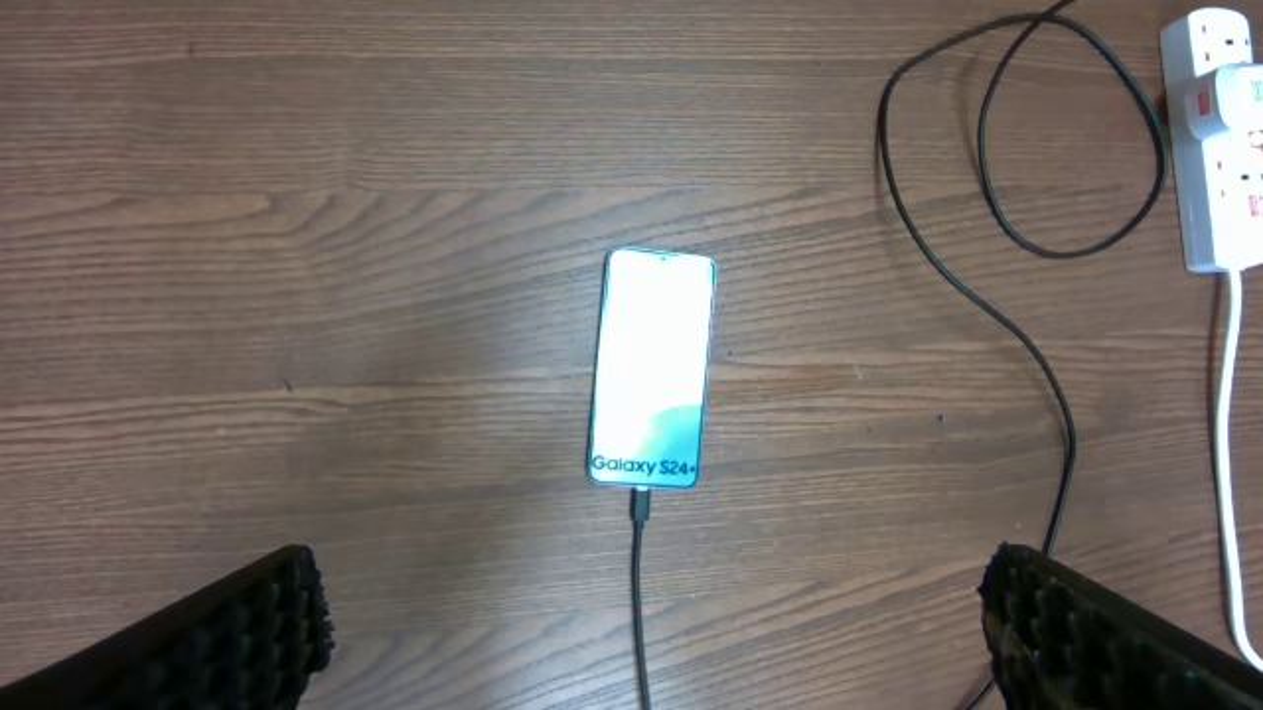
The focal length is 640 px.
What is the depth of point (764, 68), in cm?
46.4
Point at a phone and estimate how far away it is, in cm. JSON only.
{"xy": [660, 283], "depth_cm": 43.5}
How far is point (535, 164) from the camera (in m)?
0.43
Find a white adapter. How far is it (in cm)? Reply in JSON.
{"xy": [1212, 77], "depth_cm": 47.9}
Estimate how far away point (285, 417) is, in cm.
39.8
